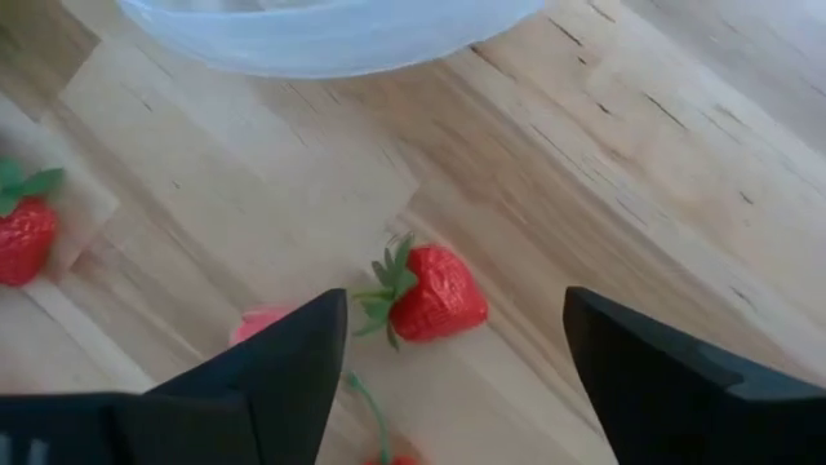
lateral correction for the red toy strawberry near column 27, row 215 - Left.
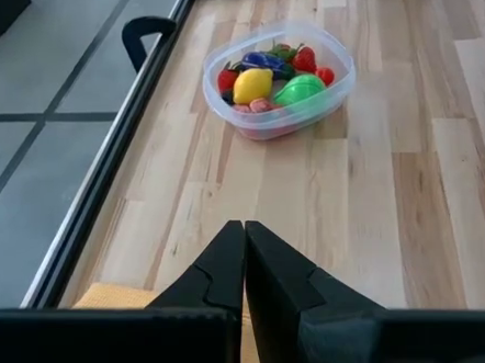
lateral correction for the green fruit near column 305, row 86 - Right.
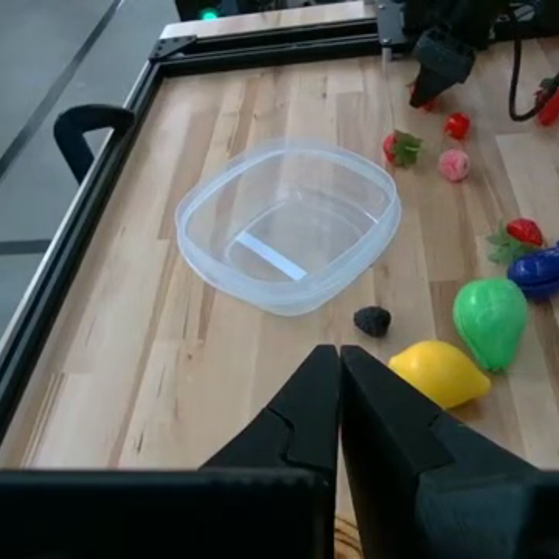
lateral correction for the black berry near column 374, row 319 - Right.
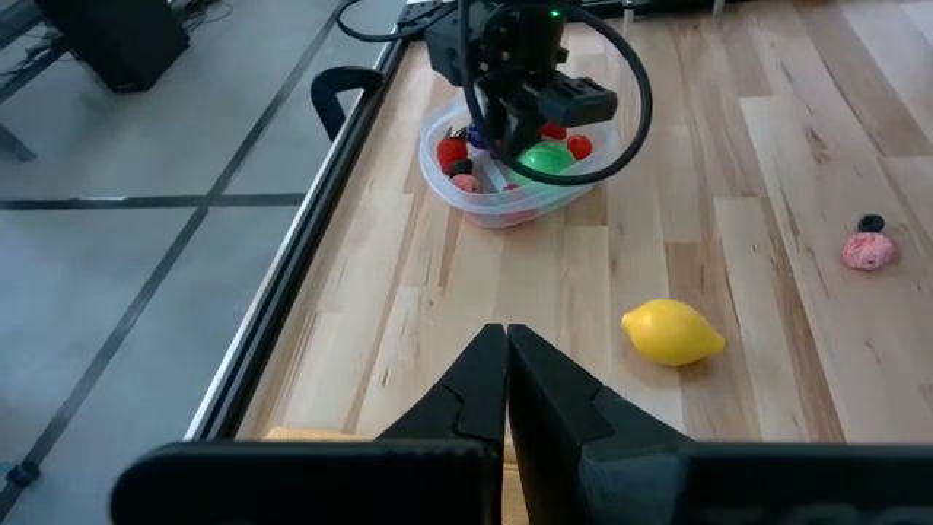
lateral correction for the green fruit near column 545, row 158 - Right.
